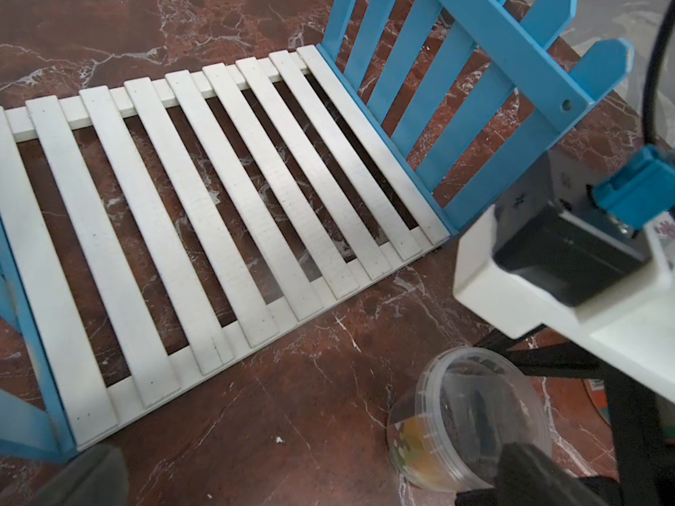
Input: Pixel column 251, row 400 is how far from the camera?
Output: 23.1 centimeters.
Input: Is pixel column 641, row 25 less than 90 centimeters out from the lens? (yes/no)
Output: Yes.
Input: Hey, which is nearer the camera, pixel column 363, row 488 or pixel column 443, row 297?
Output: Pixel column 363, row 488.
Input: What is the depth value of pixel column 441, row 368?
Output: 20.7 centimeters.
Input: Could you work out the distance between pixel column 641, row 25 and pixel column 363, row 488?
Output: 66.5 centimeters.
